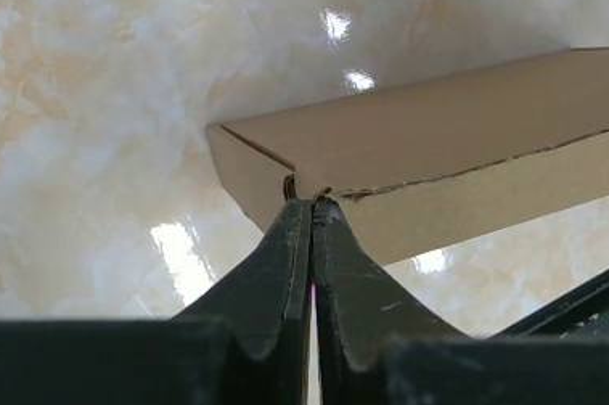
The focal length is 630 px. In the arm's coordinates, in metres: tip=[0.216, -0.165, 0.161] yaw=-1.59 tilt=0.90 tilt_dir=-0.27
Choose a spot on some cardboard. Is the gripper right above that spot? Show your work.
Cardboard: pixel (434, 164)
Where the gripper would land: (247, 186)
Gap right in the image ≈ 0.035 m
Gap up in the image ≈ 0.012 m
Image right, in the arm's axes = (cos(yaw), sin(yaw)) = (cos(-1.59), sin(-1.59)) = (-0.019, -1.000)
Image up, in the arm's axes = (-sin(yaw), cos(yaw)) = (1.000, -0.019)
Move = gap right × image right + gap up × image up = 0.035 × (-0.019, -1.000) + 0.012 × (1.000, -0.019) = (0.011, -0.035) m
Target = tip + move = (0.216, -0.165) + (0.011, -0.035) = (0.227, -0.200) m
Length of the move = √(0.011² + (-0.035)²) = 0.037 m
Lined up (within 0.02 m)? 0.037 ≥ 0.02, so no
